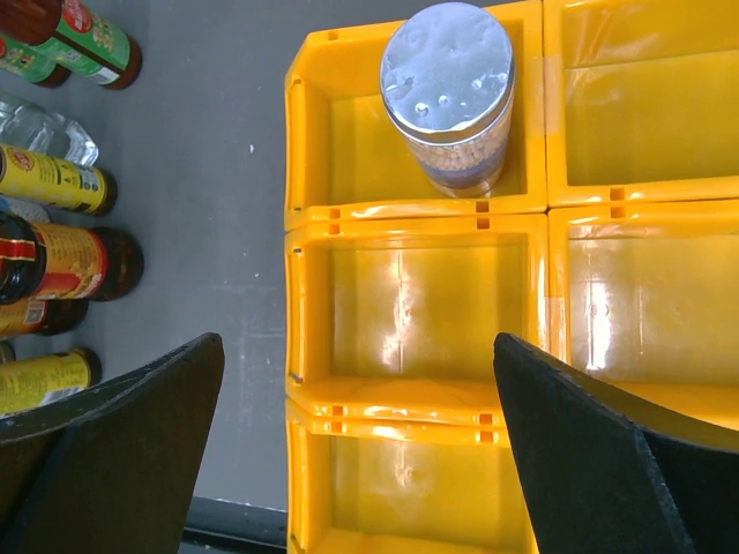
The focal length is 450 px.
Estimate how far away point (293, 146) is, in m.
0.332
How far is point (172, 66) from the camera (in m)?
0.402
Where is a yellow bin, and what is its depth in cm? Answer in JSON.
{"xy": [401, 302], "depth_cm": 34.4}
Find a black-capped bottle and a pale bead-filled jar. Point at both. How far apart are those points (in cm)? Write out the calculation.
Black-capped bottle: at (52, 262), depth: about 31.8 cm
Pale bead-filled jar: at (447, 69), depth: about 18.9 cm
Offset in the image plane: about 26.9 cm
Depth offset = 31.8 - 18.9 = 12.9 cm
Total distance = sqrt(offset in the image plane^2 + depth offset^2) = sqrt(26.9^2 + 12.9^2) = 29.8 cm
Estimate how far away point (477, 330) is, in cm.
32.9
